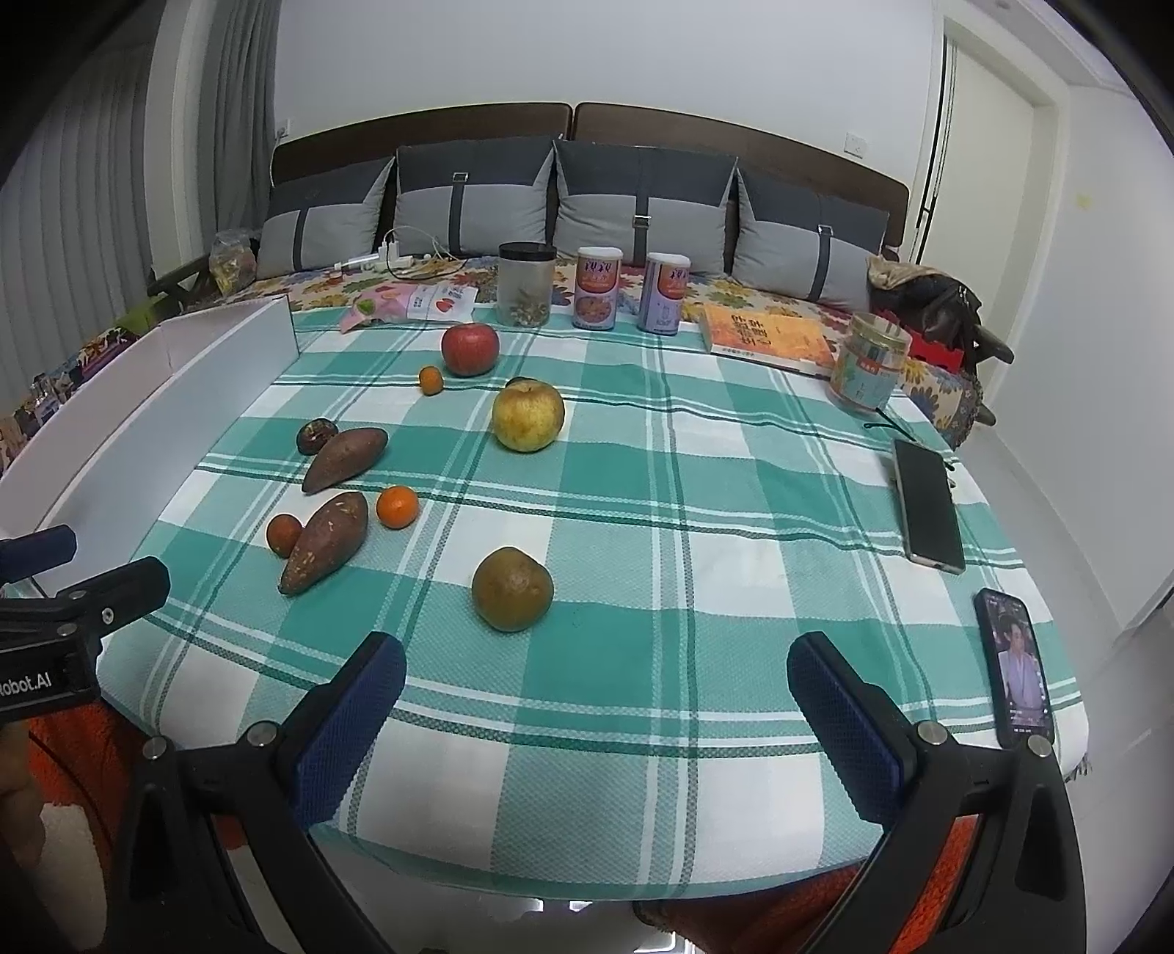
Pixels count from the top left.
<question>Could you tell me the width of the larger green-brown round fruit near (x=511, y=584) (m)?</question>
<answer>It's about 0.046 meters across.</answer>
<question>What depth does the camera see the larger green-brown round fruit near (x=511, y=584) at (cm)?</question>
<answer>Its depth is about 24.7 centimeters.</answer>
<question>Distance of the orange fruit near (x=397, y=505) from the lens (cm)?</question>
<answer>Approximately 31.1 centimeters.</answer>
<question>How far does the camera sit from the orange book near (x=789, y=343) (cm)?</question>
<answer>62.3 centimeters, roughly.</answer>
